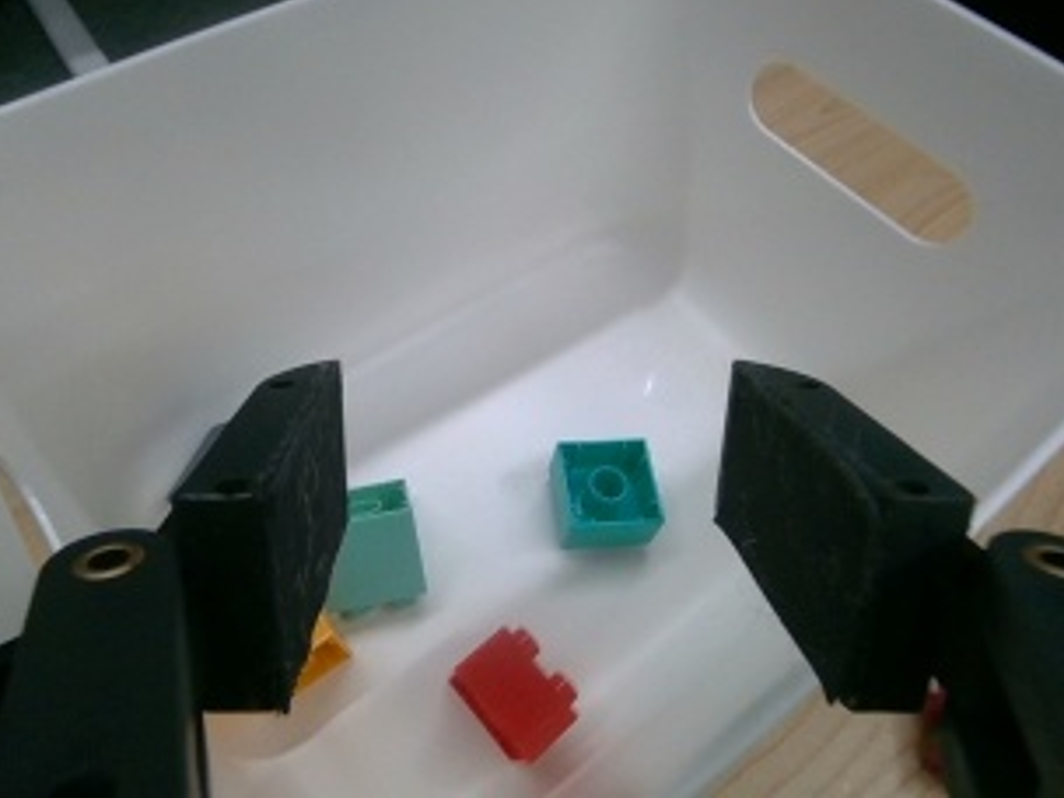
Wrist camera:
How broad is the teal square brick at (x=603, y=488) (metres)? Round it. 0.03
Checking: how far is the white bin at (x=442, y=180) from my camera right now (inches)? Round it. 10
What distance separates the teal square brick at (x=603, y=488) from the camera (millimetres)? 259
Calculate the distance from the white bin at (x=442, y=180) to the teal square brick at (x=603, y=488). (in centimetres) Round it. 12
